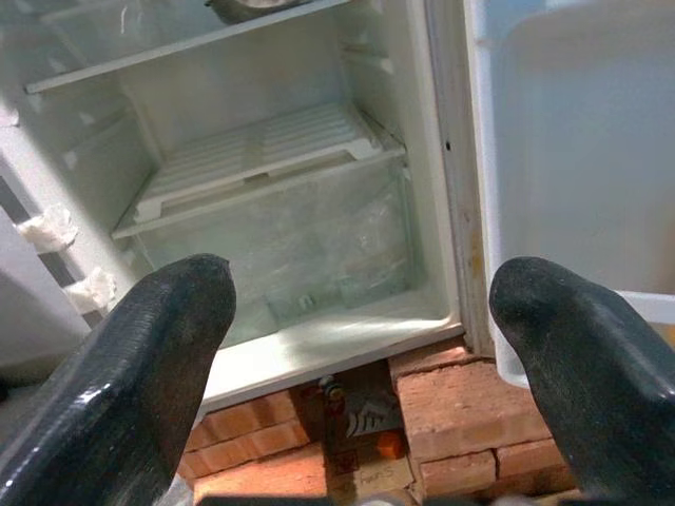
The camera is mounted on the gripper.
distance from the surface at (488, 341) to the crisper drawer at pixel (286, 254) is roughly 0.281 metres
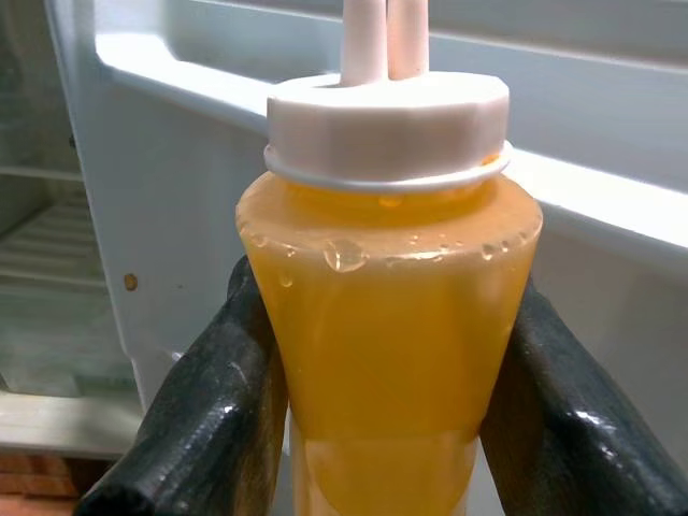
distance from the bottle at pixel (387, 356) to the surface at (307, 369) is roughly 0.013 metres
